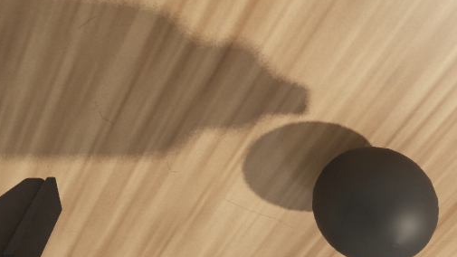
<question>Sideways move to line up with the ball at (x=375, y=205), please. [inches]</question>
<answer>1.4in right.</answer>
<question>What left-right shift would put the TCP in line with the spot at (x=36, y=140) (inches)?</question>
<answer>3.0in left.</answer>
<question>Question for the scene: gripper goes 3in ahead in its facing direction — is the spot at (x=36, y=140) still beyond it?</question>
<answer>No.</answer>
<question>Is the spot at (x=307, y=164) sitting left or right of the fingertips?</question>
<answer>Right.</answer>
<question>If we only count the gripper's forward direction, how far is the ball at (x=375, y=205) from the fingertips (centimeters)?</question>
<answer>1.1cm.</answer>
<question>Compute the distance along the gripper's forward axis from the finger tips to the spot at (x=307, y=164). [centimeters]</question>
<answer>4.6cm.</answer>
